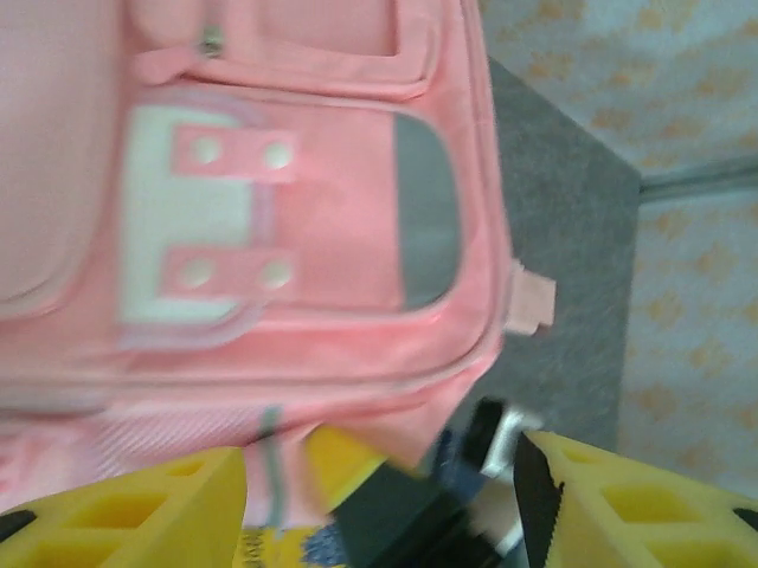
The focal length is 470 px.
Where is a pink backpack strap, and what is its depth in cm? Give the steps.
Pixel: (530, 304)
Edges: (527, 334), (534, 274)
Size in pixels = sqrt((534 - 527)^2 + (334 - 274)^2) = 60 px
Real size ≈ 6.3 cm
Distance = focal length * real size / size in pixels = 470 * 6.3 / 60 = 49.4 cm
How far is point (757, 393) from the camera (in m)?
0.603
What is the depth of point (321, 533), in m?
0.380
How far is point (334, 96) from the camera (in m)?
0.239
